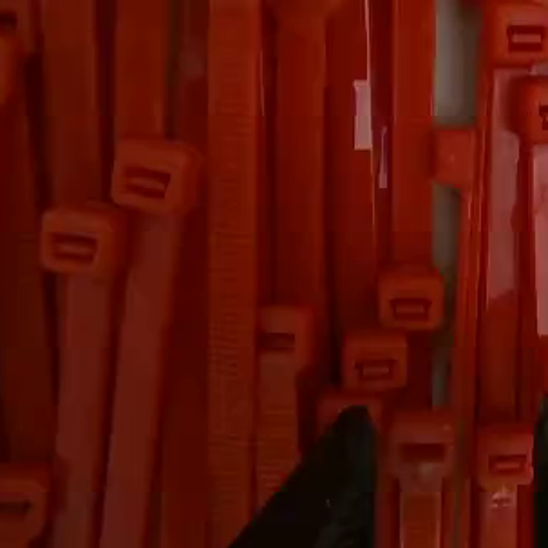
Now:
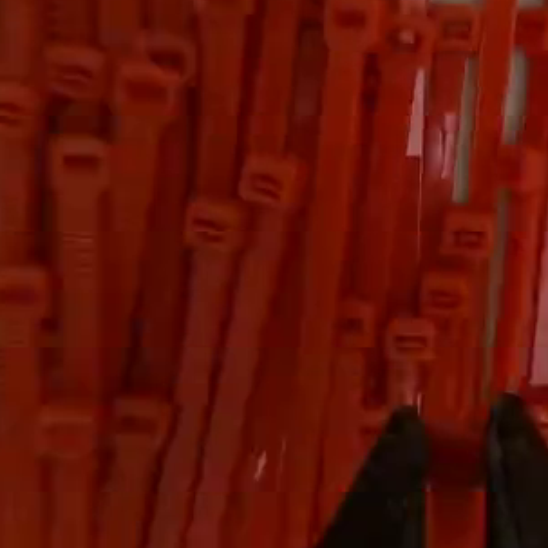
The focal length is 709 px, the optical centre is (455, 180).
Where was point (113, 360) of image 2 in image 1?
out of view
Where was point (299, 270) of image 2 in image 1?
[200, 288]
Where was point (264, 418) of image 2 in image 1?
[174, 477]
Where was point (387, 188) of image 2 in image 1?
[308, 174]
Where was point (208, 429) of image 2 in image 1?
[102, 498]
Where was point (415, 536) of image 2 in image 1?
on the gripper
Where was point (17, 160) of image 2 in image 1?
out of view
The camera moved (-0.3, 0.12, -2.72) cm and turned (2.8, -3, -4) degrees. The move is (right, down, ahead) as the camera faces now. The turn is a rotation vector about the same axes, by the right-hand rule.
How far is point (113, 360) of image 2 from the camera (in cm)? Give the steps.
Match in image 1: out of view, so can't triangulate
Depth by eye ~ 11.7 cm
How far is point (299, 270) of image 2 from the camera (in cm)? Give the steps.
Match in image 1: (200, 288)
Lens distortion: small
Without the rotation = (200, 288) rotated by (-2.8, 3, 4) degrees = (231, 305)
Parallax in x = 231 - 299 = -68 px
Pixels from centre = 231 - 455 = -224 px
Depth = (focal length * move right - pixels from centre * move ahead) / parallax = (709 * (-0.3) - (-224) * (-2.72)) / (-68) = (-212.7 - 609.28) / (-68) = -821.98 / (-68) = 12.1 cm
